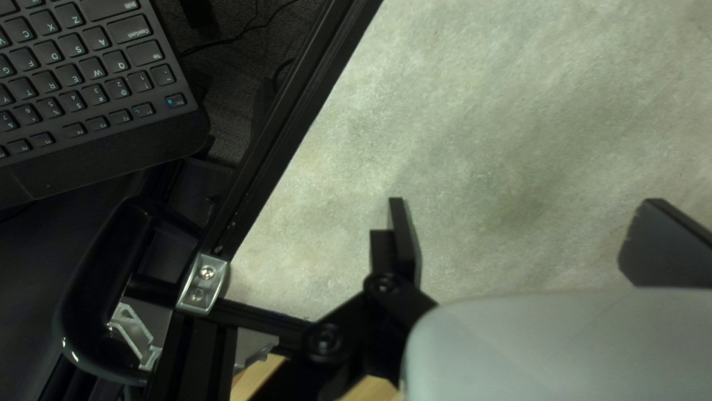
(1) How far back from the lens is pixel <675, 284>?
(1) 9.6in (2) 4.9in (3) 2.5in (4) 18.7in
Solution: (2) 4.9in
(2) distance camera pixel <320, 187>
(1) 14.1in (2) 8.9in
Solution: (2) 8.9in
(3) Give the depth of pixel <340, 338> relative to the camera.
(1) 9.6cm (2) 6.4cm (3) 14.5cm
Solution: (1) 9.6cm
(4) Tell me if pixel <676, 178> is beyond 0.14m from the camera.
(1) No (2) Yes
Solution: (2) Yes
